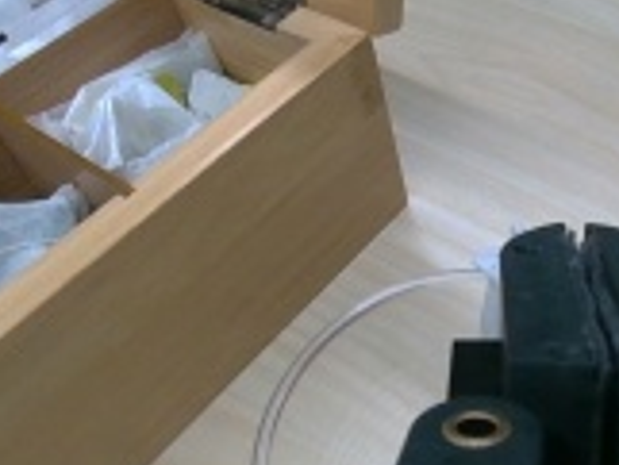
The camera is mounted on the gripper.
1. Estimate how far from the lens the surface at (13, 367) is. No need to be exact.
21 cm
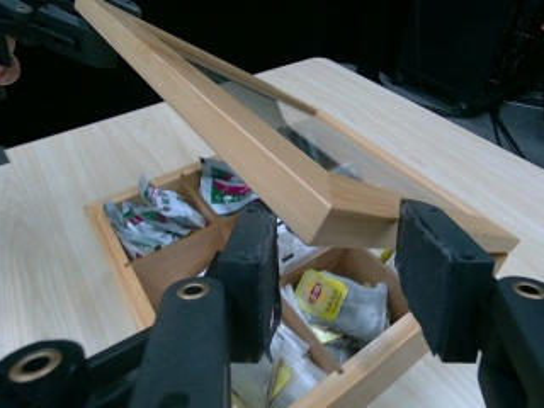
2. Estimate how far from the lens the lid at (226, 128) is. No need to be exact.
11 cm
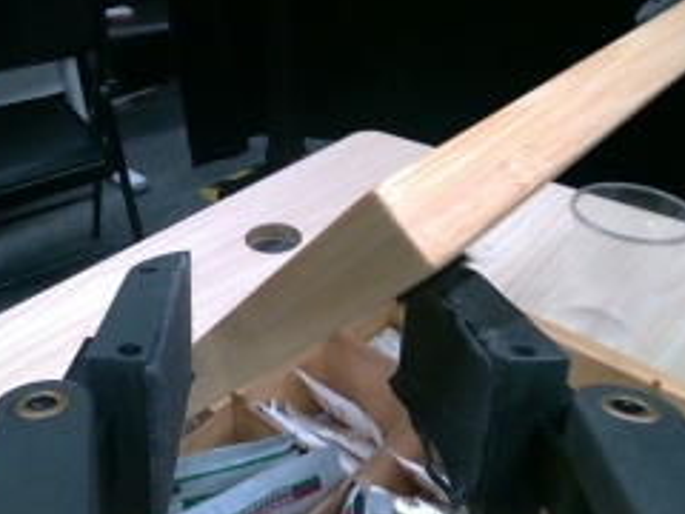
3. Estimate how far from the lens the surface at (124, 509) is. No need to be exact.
7 cm
